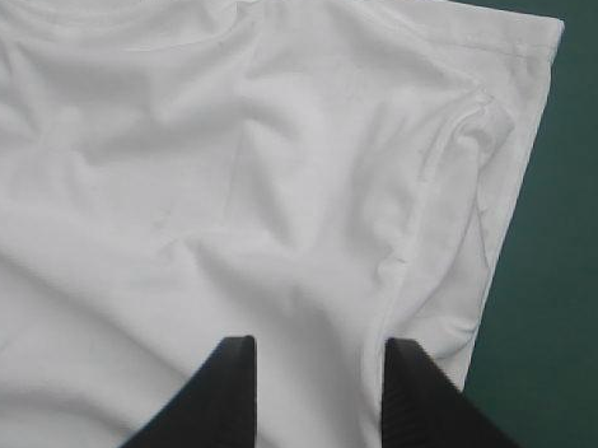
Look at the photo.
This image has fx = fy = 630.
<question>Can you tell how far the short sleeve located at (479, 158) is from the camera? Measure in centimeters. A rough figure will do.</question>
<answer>29</answer>
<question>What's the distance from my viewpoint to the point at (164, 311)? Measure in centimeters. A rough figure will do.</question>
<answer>33</answer>
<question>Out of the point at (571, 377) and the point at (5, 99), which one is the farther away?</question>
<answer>point at (5, 99)</answer>
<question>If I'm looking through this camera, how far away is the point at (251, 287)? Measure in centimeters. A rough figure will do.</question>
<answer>32</answer>
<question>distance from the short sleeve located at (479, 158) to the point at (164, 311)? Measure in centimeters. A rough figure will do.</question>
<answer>18</answer>
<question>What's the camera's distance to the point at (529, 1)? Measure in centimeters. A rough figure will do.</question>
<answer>33</answer>
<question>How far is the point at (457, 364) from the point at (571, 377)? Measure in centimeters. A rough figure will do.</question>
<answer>6</answer>
